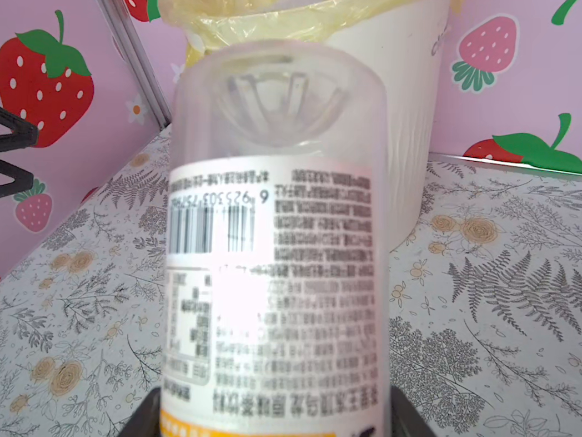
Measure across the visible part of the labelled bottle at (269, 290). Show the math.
Real span ≈ 4.5 cm
Opposite edges: (165, 290), (383, 290)
Span in the image = 383 − 165 = 218 px
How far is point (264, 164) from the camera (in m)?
0.073
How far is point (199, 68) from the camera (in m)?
0.082
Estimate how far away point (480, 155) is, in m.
0.567
